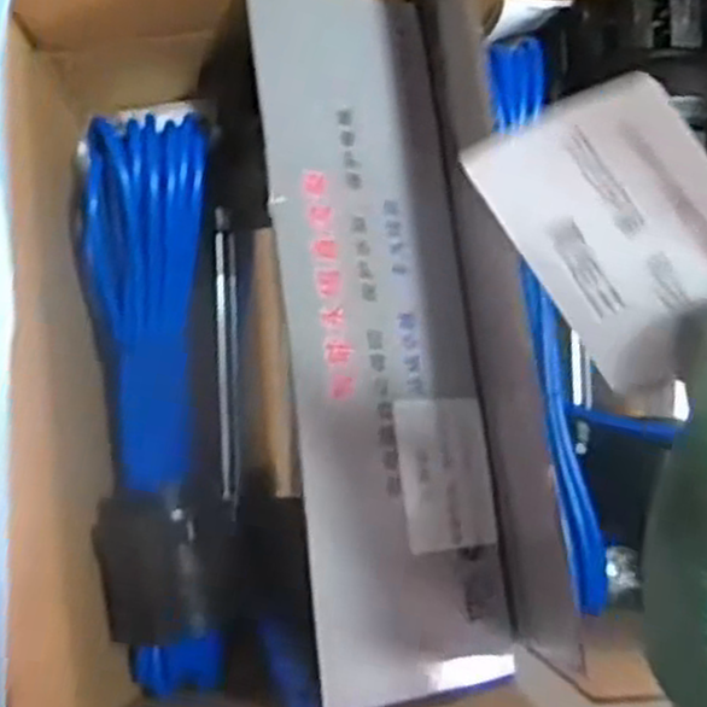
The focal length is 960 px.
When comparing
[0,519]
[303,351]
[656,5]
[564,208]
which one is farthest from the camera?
[656,5]

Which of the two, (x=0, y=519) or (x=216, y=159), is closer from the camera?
(x=0, y=519)

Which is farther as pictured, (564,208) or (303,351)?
(303,351)

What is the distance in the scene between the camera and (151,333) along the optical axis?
588 millimetres

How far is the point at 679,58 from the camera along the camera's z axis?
1.953 feet

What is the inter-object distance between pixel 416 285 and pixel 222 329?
0.135m

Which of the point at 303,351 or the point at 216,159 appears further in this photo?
the point at 216,159

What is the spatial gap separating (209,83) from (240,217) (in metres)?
0.096

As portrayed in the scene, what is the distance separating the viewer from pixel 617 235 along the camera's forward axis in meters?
0.244

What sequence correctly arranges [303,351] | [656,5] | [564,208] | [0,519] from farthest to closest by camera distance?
[656,5], [303,351], [0,519], [564,208]

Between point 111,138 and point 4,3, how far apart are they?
0.507ft

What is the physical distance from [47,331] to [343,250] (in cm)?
17.8

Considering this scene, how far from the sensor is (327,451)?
481 millimetres

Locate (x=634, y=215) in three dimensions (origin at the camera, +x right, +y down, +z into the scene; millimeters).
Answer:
(70, -35, 238)

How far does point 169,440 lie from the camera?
0.604 m

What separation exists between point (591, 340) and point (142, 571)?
1.144 ft

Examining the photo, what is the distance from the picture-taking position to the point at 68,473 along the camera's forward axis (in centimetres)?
55.9

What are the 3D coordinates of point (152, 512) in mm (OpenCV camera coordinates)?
(-110, 86, 533)

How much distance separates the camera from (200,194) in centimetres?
57.4

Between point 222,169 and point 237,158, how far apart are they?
13 mm

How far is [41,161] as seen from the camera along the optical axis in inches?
22.19

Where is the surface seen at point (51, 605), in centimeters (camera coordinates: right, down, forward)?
(-14.8, 12.2, 48.0)

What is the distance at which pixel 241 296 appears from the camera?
1.962ft
